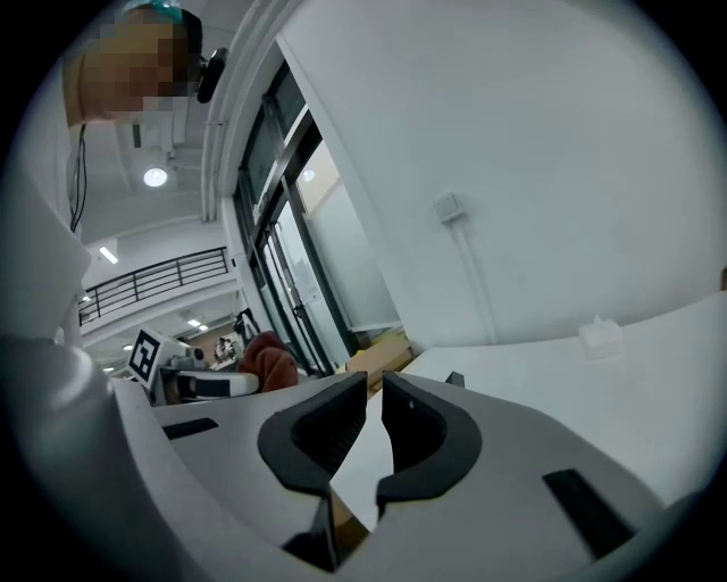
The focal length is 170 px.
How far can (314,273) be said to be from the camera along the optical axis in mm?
1636

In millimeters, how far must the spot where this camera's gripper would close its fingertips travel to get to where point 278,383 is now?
125

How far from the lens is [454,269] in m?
0.573

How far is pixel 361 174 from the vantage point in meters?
0.708

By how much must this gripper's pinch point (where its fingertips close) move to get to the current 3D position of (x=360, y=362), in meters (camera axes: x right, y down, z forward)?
(-0.037, 0.277, 0.625)

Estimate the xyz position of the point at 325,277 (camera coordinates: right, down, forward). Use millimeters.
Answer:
(-436, -101, 1630)

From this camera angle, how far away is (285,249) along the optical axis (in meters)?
2.083

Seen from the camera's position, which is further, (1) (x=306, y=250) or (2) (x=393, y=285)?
(1) (x=306, y=250)

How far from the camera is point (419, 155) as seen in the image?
525mm

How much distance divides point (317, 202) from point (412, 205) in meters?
1.221

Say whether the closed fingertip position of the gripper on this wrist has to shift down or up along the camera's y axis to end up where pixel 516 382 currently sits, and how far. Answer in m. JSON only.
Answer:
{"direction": "down", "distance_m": 0.181}

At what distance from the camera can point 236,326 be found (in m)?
2.899

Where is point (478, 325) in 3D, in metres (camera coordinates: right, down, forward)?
(0.395, 0.136, 0.559)

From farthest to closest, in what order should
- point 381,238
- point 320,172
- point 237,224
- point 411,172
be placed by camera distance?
point 237,224
point 320,172
point 381,238
point 411,172

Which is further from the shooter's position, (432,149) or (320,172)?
(320,172)

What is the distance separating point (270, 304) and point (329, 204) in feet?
8.470

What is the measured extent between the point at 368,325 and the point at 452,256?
1.047 metres

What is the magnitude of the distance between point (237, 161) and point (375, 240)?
4132mm

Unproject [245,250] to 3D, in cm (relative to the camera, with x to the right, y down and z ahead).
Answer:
(-278.0, -84.3, 330.0)

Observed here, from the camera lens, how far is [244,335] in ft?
9.181

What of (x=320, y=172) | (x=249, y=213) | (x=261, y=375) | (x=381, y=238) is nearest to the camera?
(x=261, y=375)

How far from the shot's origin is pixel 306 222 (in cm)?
163.7

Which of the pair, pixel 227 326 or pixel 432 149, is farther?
pixel 227 326

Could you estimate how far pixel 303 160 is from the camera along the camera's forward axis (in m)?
1.442

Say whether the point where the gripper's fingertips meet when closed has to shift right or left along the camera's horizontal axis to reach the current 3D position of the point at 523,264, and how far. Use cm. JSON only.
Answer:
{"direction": "right", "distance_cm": 47.1}

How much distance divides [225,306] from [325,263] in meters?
4.007

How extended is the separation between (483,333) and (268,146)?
325.4 cm
